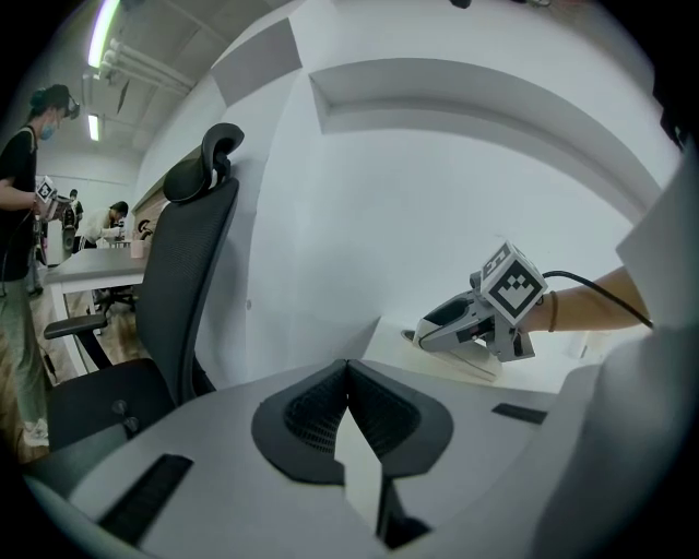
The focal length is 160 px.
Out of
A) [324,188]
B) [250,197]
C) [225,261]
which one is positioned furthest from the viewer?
[324,188]

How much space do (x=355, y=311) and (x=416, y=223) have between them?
299 millimetres

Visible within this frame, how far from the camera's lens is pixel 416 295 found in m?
0.419

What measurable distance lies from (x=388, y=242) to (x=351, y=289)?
169mm

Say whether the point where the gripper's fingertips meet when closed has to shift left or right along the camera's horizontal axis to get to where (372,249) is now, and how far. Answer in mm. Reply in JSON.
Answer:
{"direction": "right", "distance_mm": 59}

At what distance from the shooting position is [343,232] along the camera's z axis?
1.526 feet

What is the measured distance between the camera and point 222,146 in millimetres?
262

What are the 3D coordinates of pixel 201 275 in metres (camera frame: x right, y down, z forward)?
(-0.213, -0.006, 0.193)

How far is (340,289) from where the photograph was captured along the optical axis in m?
0.487

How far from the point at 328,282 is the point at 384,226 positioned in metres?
0.231

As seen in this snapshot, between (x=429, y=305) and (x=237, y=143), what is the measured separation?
2.085ft

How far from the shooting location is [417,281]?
41.4cm

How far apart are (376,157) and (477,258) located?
0.392 metres

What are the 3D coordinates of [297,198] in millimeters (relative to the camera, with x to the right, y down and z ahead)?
(-149, -239, 444)

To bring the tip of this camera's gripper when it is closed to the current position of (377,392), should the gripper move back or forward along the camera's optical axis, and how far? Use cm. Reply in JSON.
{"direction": "back", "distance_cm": 3.6}

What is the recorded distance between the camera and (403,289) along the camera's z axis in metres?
0.429

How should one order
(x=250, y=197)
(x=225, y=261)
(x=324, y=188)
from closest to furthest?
1. (x=250, y=197)
2. (x=225, y=261)
3. (x=324, y=188)

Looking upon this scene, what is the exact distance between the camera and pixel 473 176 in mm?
332

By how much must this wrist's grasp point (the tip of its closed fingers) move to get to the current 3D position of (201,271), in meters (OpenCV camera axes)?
(-0.221, -0.065, 0.082)

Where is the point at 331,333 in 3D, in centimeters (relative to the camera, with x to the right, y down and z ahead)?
(-5.5, 17.5, 51.5)

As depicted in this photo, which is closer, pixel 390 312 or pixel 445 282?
pixel 445 282

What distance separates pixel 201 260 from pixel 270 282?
0.770 ft

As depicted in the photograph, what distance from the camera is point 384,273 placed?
0.440m

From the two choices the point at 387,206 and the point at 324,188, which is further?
the point at 324,188

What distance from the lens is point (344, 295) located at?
0.485 meters

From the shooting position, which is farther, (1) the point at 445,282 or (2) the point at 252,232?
(1) the point at 445,282

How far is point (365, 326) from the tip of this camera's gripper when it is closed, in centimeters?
37.8
